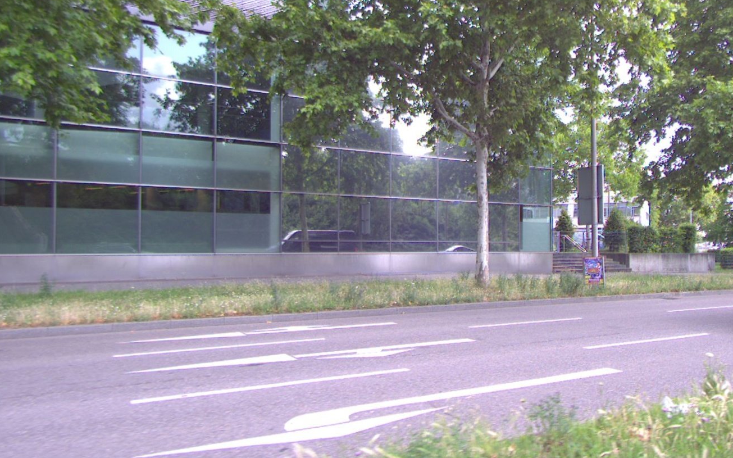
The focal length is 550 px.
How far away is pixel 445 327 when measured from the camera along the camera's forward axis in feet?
32.8

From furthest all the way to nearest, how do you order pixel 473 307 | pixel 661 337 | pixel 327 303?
1. pixel 473 307
2. pixel 327 303
3. pixel 661 337

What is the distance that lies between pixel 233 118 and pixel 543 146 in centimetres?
1610

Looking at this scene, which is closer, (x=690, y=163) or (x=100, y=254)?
(x=100, y=254)

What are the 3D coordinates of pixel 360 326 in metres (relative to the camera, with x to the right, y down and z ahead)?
(-0.09, 1.78, 10.60)

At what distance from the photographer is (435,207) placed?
7535 centimetres

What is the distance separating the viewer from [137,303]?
13190 millimetres

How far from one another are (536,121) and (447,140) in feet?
21.0

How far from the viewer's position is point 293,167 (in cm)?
3778

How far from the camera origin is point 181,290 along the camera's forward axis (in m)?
15.7

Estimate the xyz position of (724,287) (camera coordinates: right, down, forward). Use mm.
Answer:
(13186, 2064, 19104)

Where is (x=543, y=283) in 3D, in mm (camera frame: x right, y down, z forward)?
(5472, 1612, 16584)

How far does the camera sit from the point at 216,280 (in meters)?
19.3

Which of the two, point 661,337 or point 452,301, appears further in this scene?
point 452,301

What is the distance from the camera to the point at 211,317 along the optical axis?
11706 millimetres

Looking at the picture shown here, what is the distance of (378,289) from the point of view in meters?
13.9

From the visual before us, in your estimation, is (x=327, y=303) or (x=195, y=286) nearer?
(x=327, y=303)

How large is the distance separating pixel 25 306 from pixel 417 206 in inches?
1960

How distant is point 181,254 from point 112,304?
939cm

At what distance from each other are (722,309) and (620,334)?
220 inches

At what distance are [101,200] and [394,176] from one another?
16.9 m

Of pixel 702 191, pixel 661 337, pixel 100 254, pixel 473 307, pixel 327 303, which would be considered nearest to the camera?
pixel 661 337

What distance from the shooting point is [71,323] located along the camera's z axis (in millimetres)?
10708
